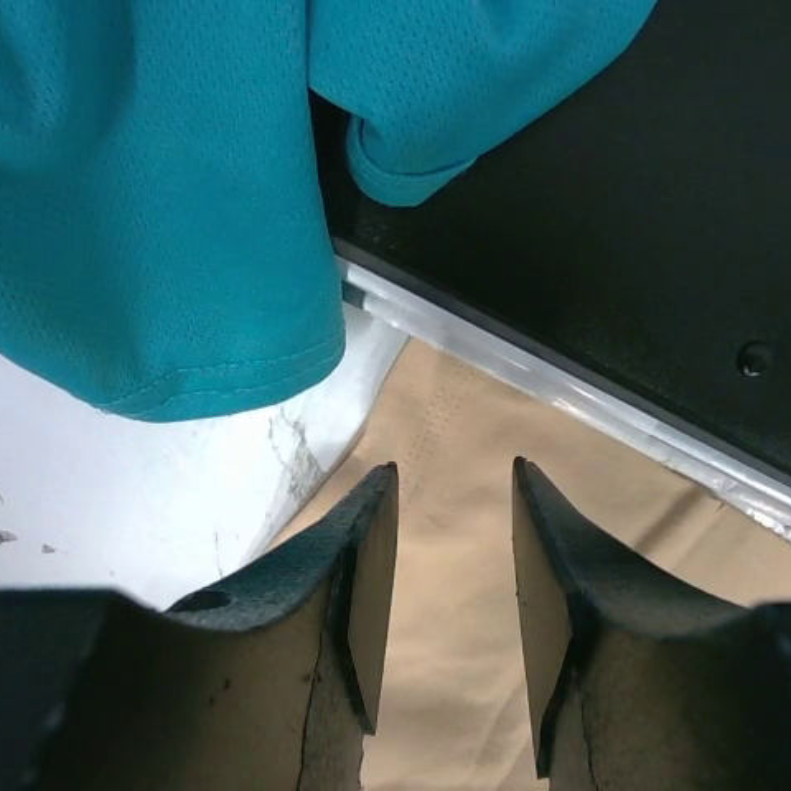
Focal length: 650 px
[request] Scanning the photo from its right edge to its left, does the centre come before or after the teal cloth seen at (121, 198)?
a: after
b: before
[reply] b
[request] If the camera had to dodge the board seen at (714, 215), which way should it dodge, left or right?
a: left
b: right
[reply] a
